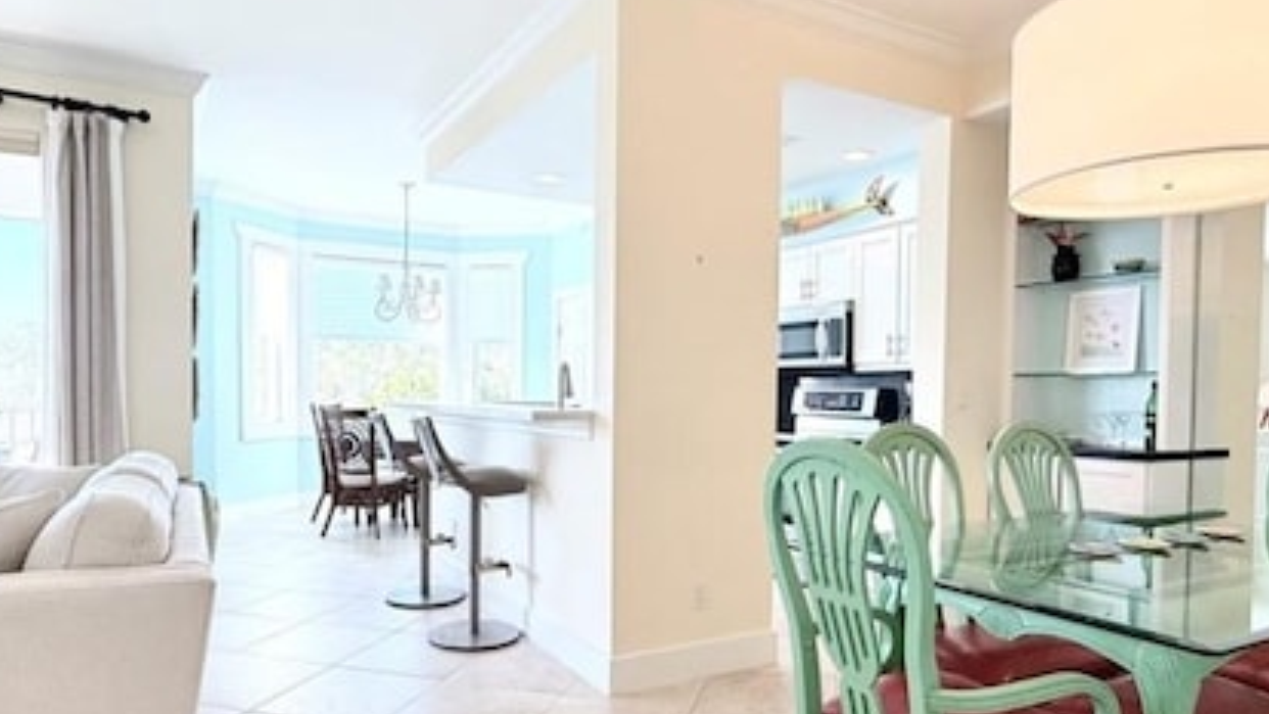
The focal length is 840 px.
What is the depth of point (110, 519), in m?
1.750
